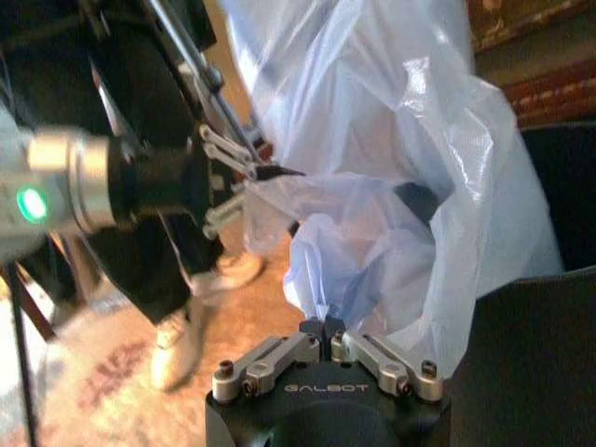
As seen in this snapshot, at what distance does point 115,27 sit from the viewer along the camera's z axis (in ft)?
2.243

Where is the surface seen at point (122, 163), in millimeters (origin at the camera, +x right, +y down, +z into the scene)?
(-155, -44, 261)

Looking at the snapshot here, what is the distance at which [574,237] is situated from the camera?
1.014ft

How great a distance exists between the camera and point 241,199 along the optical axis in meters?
0.313

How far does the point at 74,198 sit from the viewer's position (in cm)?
24.8

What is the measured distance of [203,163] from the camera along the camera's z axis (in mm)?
289

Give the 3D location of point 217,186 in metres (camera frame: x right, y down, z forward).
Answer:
(-0.086, -0.034, 0.309)

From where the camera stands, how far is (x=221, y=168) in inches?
12.06

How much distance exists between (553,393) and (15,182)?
1.343 ft

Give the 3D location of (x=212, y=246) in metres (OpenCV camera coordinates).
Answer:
(-0.284, 0.037, 0.969)

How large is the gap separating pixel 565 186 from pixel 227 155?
34.0cm

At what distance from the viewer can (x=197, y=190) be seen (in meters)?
0.296

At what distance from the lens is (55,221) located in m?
0.247

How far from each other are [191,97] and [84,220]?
0.674 m

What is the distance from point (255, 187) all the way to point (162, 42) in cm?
65.3

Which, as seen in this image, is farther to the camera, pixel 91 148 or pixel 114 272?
pixel 114 272

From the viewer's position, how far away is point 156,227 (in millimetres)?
735

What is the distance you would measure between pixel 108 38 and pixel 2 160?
1.890 feet

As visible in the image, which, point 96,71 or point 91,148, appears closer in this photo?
point 91,148

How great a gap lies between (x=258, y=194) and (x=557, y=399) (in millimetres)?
263
